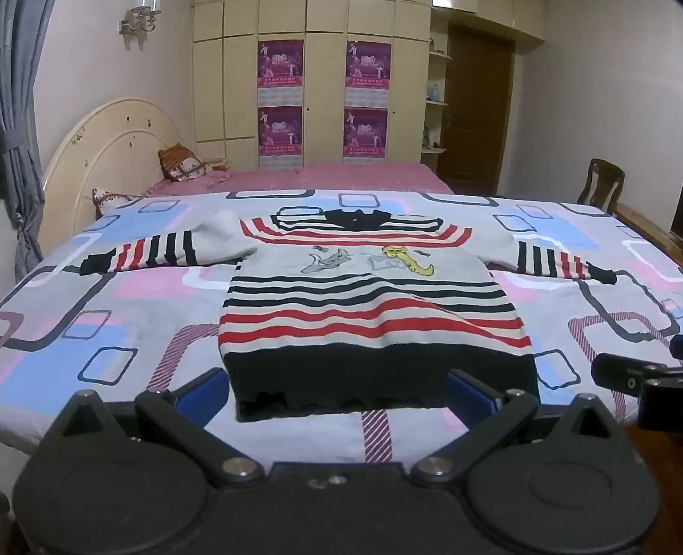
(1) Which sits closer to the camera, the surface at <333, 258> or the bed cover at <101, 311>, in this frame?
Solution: bed cover at <101, 311>
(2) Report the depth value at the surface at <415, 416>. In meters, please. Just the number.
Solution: 0.307
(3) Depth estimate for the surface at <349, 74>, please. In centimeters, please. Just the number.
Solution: 255.6
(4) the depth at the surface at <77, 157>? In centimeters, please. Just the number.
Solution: 105.7
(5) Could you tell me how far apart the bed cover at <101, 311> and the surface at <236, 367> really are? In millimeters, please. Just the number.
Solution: 271
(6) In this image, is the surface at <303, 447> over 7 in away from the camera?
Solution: yep
